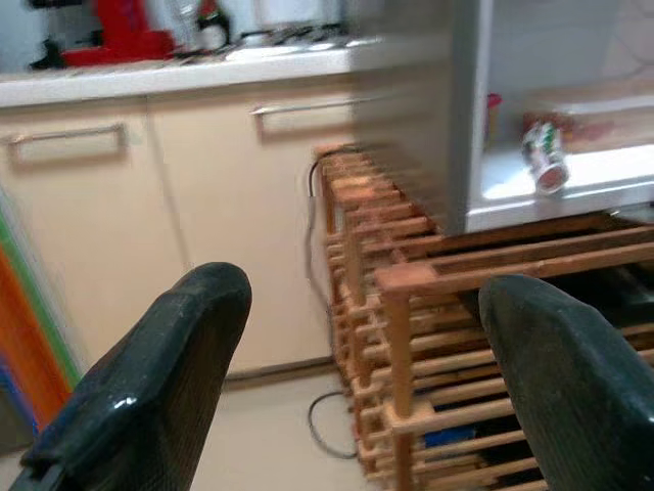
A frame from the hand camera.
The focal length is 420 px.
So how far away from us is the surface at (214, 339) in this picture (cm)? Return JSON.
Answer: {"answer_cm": 7.9}
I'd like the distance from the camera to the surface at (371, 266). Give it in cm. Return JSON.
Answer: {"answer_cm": 42.9}
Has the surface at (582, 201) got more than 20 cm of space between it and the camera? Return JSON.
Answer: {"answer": true}
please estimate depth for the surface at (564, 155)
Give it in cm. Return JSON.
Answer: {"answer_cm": 49.7}
